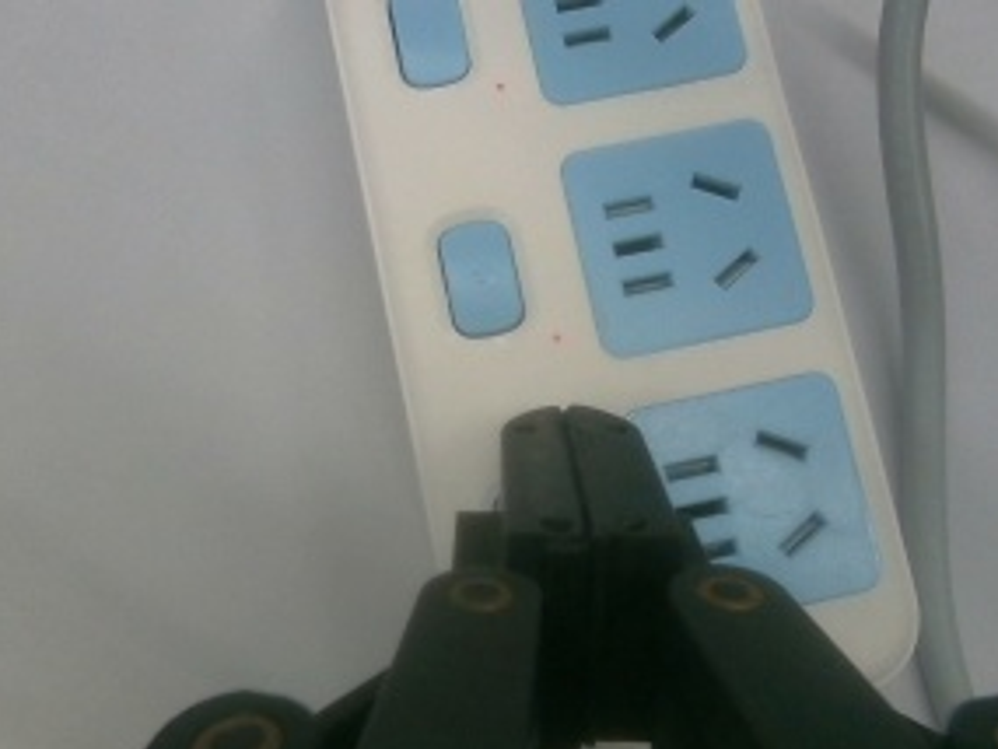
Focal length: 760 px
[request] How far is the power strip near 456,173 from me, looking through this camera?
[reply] Somewhere near 12.1 centimetres.
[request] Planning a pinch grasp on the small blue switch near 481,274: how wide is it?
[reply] About 1.1 centimetres across.
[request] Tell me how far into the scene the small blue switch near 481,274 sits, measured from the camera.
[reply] It's roughly 11.8 centimetres from the lens.
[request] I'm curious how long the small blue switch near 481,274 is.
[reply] It's 1.8 centimetres long.
